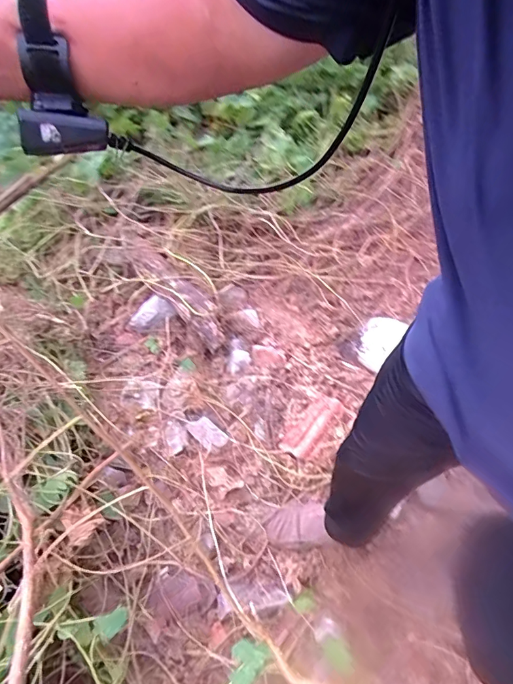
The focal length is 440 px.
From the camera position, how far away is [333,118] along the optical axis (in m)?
1.674

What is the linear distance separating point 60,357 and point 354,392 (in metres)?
0.824

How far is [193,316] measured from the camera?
4.169 ft

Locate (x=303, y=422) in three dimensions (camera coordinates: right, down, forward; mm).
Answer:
(123, 212, 1163)

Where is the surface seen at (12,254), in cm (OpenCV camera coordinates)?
(-79.6, -28.8, 144.6)

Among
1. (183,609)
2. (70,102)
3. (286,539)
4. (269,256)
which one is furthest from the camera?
(269,256)

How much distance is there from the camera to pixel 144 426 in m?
1.194

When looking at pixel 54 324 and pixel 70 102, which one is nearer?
pixel 70 102

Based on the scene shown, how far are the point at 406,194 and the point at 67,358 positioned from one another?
1.316m

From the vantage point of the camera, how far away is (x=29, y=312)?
1.169 meters

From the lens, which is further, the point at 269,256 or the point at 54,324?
the point at 269,256

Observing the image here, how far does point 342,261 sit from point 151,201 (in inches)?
25.82

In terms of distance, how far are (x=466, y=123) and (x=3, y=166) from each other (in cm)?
162.0

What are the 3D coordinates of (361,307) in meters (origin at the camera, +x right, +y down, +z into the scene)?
(0.344, -0.112, 1.449)

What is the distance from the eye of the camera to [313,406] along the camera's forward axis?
118.4 cm

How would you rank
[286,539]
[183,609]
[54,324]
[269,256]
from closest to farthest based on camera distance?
[183,609] → [286,539] → [54,324] → [269,256]

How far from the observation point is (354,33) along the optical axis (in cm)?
29.5

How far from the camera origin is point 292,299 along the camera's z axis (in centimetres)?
147.8

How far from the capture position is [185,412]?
1207 millimetres

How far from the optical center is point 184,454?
3.714ft

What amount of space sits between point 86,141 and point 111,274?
114.5cm

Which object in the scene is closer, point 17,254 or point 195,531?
point 195,531

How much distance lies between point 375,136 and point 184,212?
835mm
